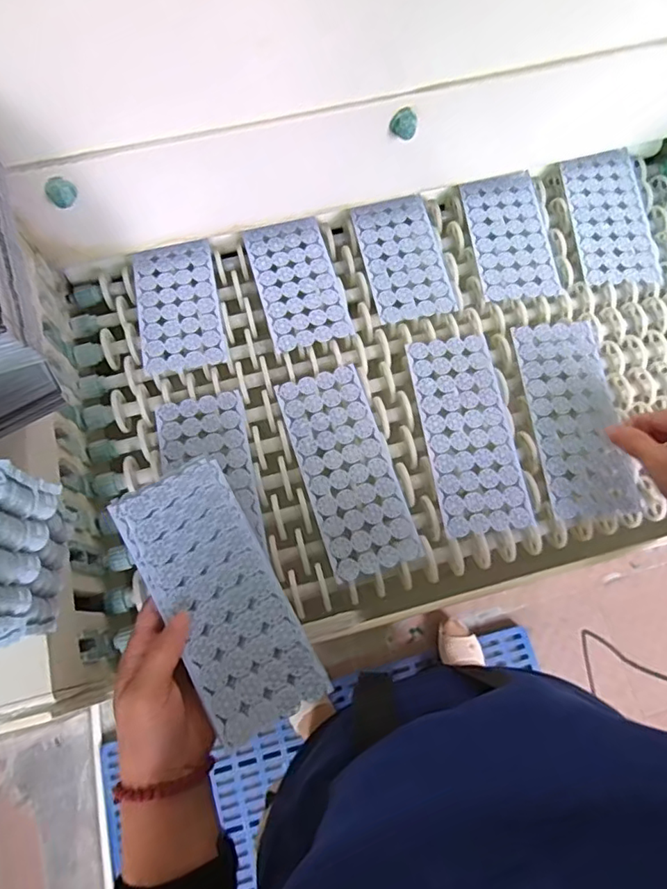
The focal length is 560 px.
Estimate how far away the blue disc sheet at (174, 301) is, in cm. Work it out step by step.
Edges: (166, 247), (188, 371)
Actual size ≈ 12.8 cm
Size in the image = sqrt((188 - 166)^2 + (371 - 247)^2) = 126 px
Distance from the camera = focal length * actual size / size in the image = 560 * 12.8 / 126 = 56.9 cm
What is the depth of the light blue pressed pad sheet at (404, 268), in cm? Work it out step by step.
Edges: (386, 201), (421, 318)
Actual size ≈ 12.8 cm
Size in the image = sqrt((421 - 386)^2 + (318 - 201)^2) = 122 px
Distance from the camera = focal length * actual size / size in the image = 560 * 12.8 / 122 = 58.8 cm
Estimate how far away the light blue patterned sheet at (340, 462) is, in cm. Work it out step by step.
Edges: (316, 375), (381, 572)
Actual size ≈ 19.1 cm
Size in the image = sqrt((381 - 316)^2 + (572 - 375)^2) = 207 px
Distance from the camera = focal length * actual size / size in the image = 560 * 19.1 / 207 = 51.7 cm
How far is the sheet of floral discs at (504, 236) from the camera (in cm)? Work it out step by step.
Edges: (495, 177), (525, 299)
Actual size ≈ 13.5 cm
Size in the image = sqrt((525 - 495)^2 + (299 - 177)^2) = 126 px
Distance from the camera = focal length * actual size / size in the image = 560 * 13.5 / 126 = 60.0 cm
